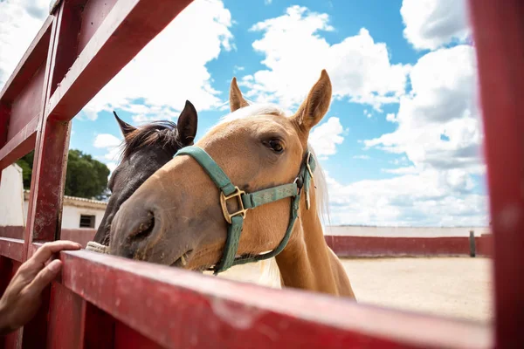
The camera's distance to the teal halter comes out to 80.8 centimeters.
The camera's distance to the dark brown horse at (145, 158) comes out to 126.3 centimeters.
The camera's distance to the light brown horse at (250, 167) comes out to 84.0 centimeters.
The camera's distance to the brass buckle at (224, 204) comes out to 77.4 centimeters.
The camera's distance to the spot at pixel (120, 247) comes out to 63.0 centimeters.
